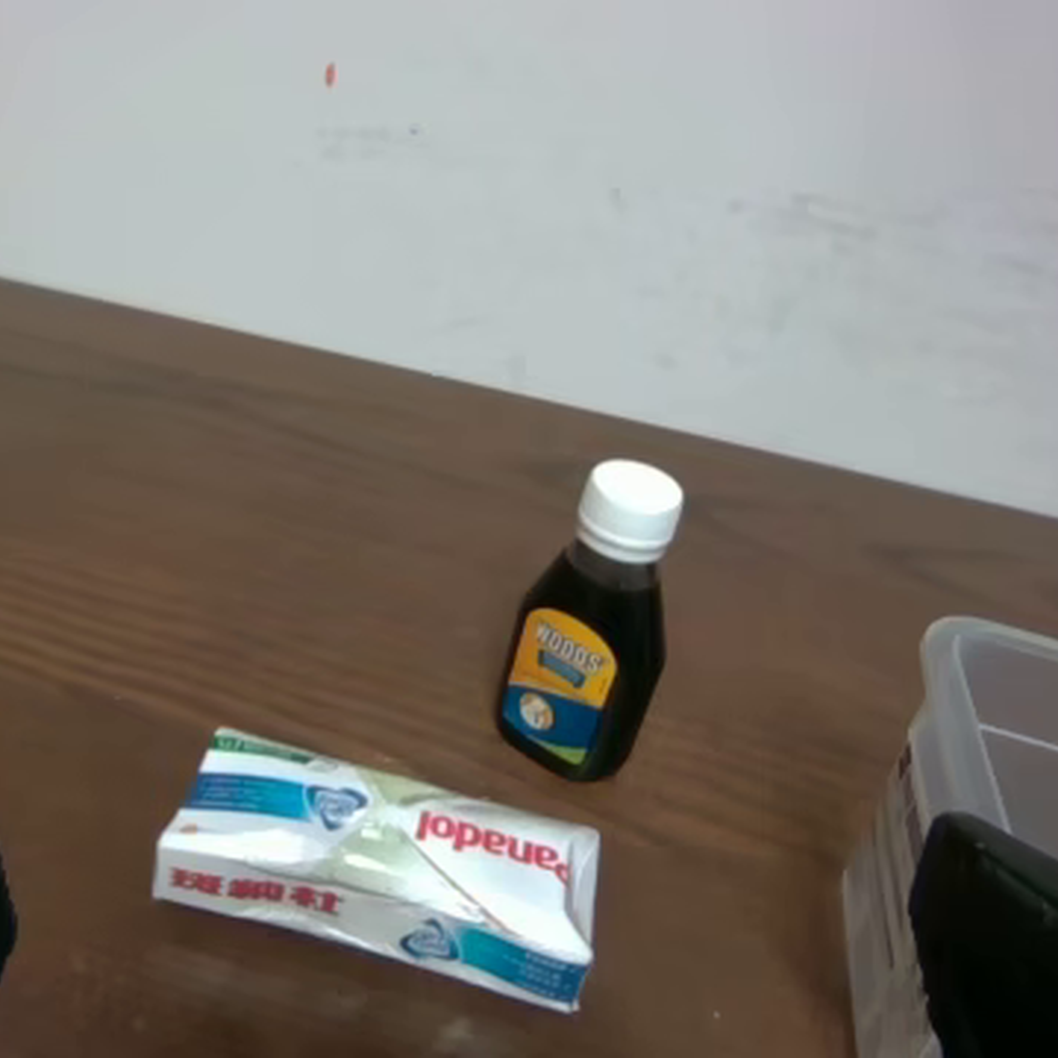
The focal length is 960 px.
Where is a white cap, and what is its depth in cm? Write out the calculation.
Position in the image: (624, 515)
Edges: (582, 496), (674, 527)
Apparent span = sqrt((674 - 582)**2 + (527 - 496)**2) = 97 px
Real span ~ 3.0 cm
Depth = focal length * real span / apparent span = 960 * 3.0 / 97 = 29.7 cm
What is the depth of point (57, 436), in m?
0.489
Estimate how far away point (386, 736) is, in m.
0.346
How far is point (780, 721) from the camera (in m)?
0.388
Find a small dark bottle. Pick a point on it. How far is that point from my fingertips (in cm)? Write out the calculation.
Where the fingertips would meet: pixel (430, 869), depth ~ 9.5 cm
Small dark bottle: pixel (586, 662), depth ~ 31.5 cm
Ahead = object depth - fingertip depth = 31.5 - 9.5 = 22.0 cm
Right of the fingertips ~ 4.9 cm
Down from the fingertips ~ 0.9 cm
Straight-line distance = sqrt(ahead**2 + right**2 + down**2) = sqrt(22.0**2 + 4.9**2 + 0.9**2) = 22.6 cm
